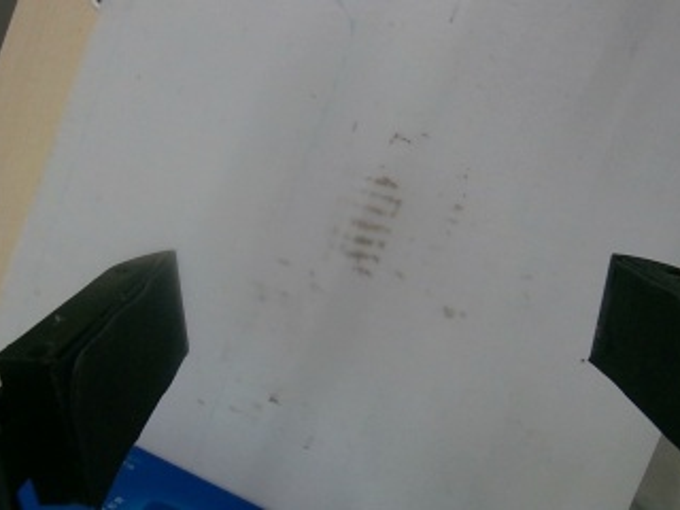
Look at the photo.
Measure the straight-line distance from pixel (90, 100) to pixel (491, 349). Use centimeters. About 36.3 cm
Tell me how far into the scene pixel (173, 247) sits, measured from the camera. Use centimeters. About 35.6 cm
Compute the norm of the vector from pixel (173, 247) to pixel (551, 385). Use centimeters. About 29.5 cm
